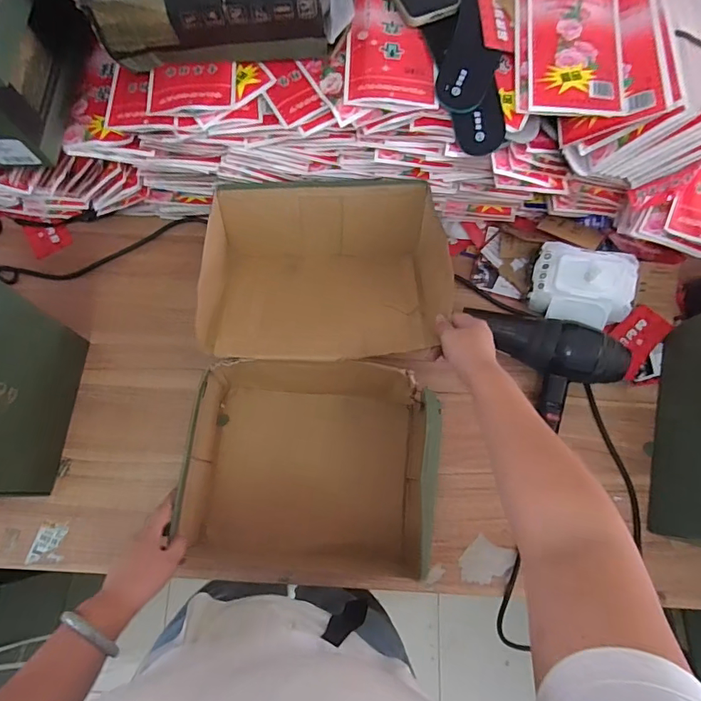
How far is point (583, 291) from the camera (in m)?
0.657
